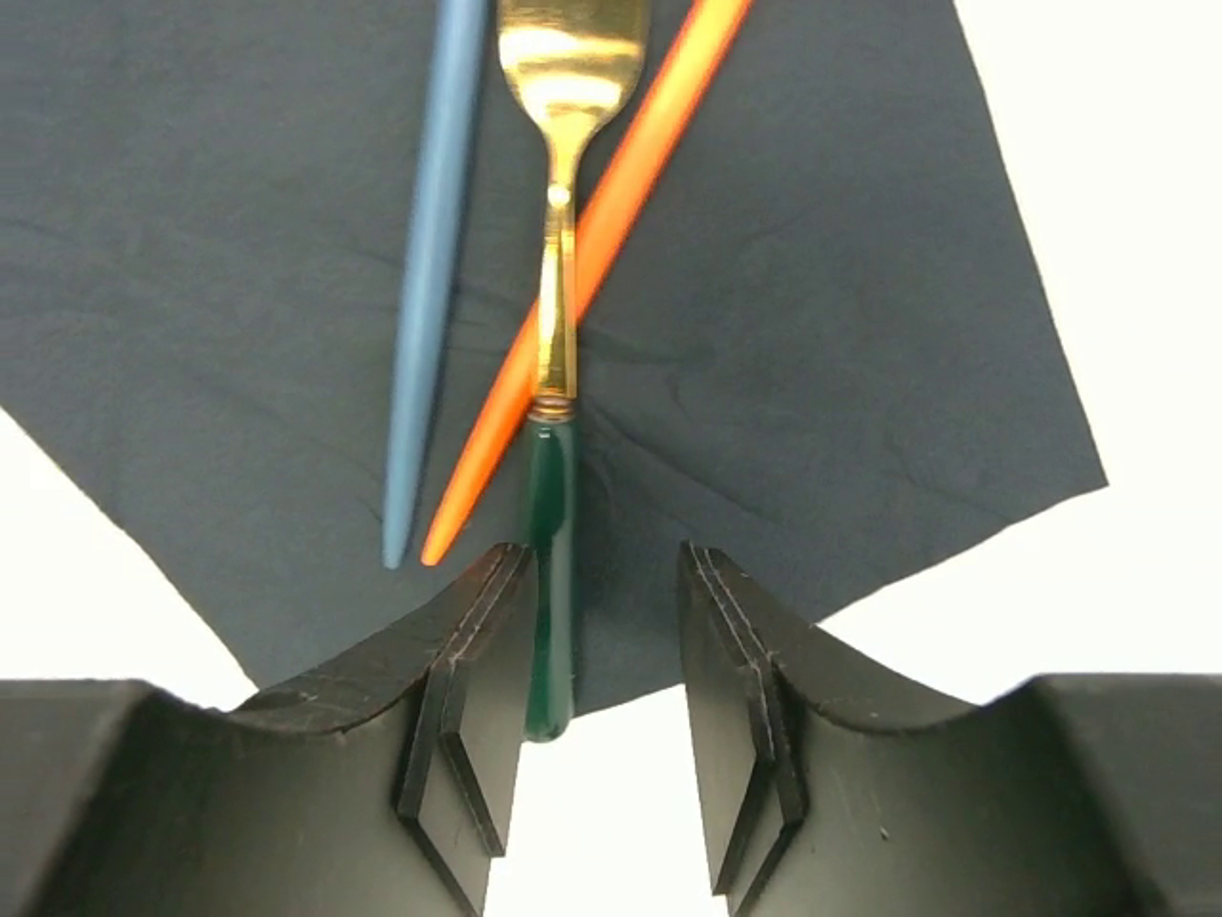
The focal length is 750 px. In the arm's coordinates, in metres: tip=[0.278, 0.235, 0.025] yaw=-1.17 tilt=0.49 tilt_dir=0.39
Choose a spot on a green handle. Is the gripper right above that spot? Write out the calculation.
Green handle: at (554, 440)
Going straight down, the gripper lands at: (593, 507)
Gap right in the image ≈ -0.007 m
Gap up in the image ≈ 0.019 m
Image right, in the arm's axes = (cos(yaw), sin(yaw)) = (cos(-1.17), sin(-1.17)) = (0.390, -0.921)
Image up, in the arm's axes = (-sin(yaw), cos(yaw)) = (0.921, 0.390)
Move = gap right × image right + gap up × image up = -0.007 × (0.390, -0.921) + 0.019 × (0.921, 0.390) = (0.015, 0.014) m
Target = tip + move = (0.278, 0.235) + (0.015, 0.014) = (0.293, 0.249) m
Length of the move = √(0.015² + 0.014²) = 0.021 m
Lined up (within 0.02 m)? 0.021 ≥ 0.02, so no
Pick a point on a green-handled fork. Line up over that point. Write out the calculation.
Green-handled fork: at (569, 52)
Going straight down, the gripper lands at: (593, 507)
Gap right in the image ≈ -0.003 m
Gap up in the image ≈ 0.089 m
Image right, in the arm's axes = (cos(yaw), sin(yaw)) = (cos(-1.17), sin(-1.17)) = (0.390, -0.921)
Image up, in the arm's axes = (-sin(yaw), cos(yaw)) = (0.921, 0.390)
Move = gap right × image right + gap up × image up = -0.003 × (0.390, -0.921) + 0.089 × (0.921, 0.390) = (0.081, 0.037) m
Target = tip + move = (0.278, 0.235) + (0.081, 0.037) = (0.359, 0.272) m
Length of the move = √(0.081² + 0.037²) = 0.089 m
Lined up before moving (within 0.02 m)? 0.089 ≥ 0.02, so no
